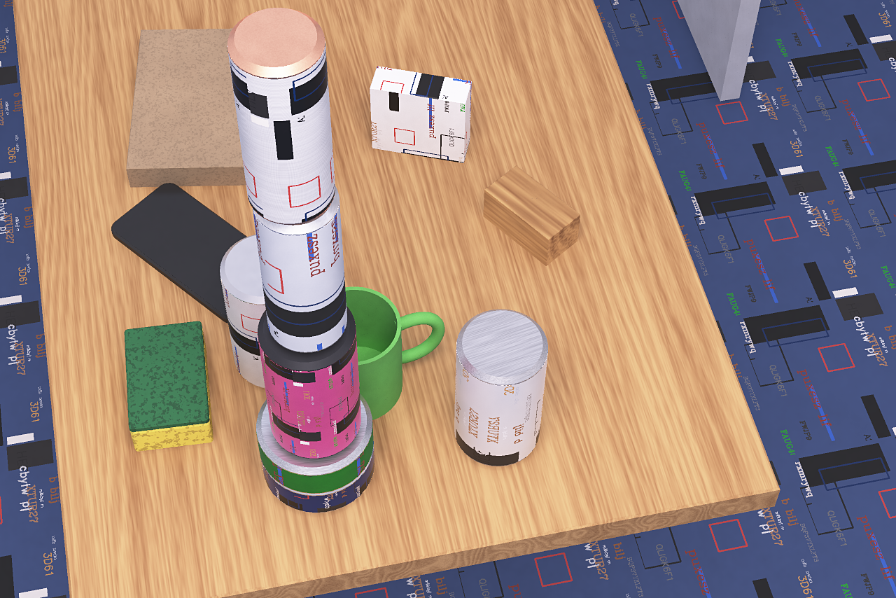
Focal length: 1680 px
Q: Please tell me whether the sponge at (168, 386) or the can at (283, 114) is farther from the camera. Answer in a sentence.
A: Comparing the sponge at (168, 386) with the can at (283, 114), the object at greater depth is the sponge.
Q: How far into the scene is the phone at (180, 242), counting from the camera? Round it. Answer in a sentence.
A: The phone at (180, 242) has a depth from the camera of 5 ft.
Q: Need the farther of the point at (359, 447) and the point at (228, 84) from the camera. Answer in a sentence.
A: Checking the point at (359, 447) against the point at (228, 84), the farther from the camera turns out to be the point at (228, 84).
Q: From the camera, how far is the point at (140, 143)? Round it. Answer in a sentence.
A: In this image, the depth of the point at (140, 143) is roughly 5 ft.
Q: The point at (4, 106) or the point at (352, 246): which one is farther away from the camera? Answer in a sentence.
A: Of the pair the point at (4, 106) and the point at (352, 246), the one farther out is the point at (4, 106).
